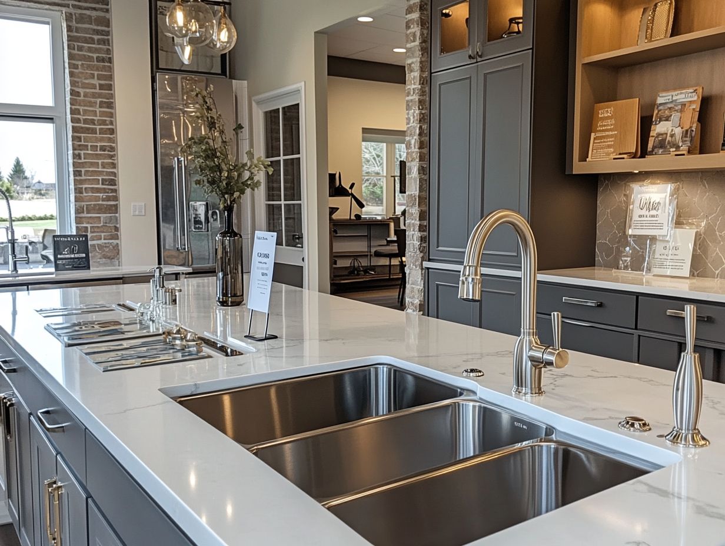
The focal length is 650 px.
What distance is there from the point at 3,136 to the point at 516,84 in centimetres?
450

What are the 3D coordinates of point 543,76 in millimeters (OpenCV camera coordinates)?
(945, -1028, 3408)

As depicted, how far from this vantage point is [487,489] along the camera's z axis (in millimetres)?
1032

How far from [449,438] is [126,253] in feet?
17.2

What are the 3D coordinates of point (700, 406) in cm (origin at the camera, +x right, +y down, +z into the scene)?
(53, 21, 102)

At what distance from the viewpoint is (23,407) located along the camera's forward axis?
1.93 metres

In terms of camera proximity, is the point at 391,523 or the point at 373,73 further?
the point at 373,73

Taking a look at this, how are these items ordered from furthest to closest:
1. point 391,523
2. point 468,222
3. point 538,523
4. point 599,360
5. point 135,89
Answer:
point 135,89 → point 468,222 → point 599,360 → point 391,523 → point 538,523

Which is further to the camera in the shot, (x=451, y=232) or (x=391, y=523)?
(x=451, y=232)

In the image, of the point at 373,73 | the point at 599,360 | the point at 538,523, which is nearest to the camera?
the point at 538,523

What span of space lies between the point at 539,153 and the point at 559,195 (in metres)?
0.27

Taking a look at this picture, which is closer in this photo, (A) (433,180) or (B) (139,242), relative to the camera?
(A) (433,180)

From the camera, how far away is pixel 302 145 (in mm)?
5484

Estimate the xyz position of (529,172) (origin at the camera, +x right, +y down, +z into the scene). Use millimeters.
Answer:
(877, -526, 3420)

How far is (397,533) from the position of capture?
94 centimetres

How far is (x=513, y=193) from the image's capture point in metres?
3.52

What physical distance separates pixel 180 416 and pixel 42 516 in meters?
0.84

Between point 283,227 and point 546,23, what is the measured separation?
323 cm

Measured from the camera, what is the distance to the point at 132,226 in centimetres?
599

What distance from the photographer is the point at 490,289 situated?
3.63m

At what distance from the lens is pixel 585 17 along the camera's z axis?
3.38m

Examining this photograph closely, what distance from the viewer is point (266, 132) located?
6.20 meters

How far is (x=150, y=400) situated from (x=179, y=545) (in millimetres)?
447
